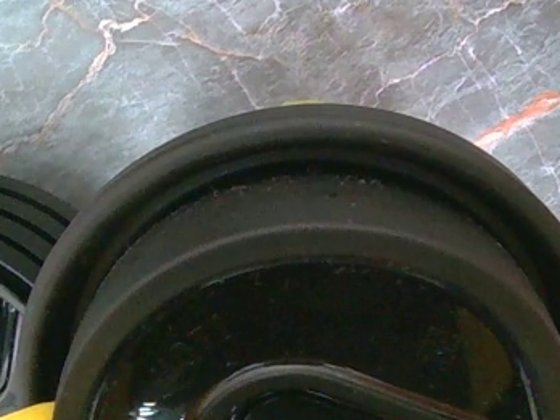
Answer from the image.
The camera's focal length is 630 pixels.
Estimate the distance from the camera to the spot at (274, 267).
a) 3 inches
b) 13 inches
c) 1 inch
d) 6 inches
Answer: a
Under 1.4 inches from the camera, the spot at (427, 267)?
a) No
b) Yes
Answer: a
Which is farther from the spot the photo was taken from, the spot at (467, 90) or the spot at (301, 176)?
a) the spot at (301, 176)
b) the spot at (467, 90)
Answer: b
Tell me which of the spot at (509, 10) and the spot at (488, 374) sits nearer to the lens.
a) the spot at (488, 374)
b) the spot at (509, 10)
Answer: a
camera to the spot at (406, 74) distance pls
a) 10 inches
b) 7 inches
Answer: b
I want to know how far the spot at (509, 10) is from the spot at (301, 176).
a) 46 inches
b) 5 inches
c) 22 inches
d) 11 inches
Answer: b
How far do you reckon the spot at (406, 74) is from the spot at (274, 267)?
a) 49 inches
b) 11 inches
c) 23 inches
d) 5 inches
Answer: d
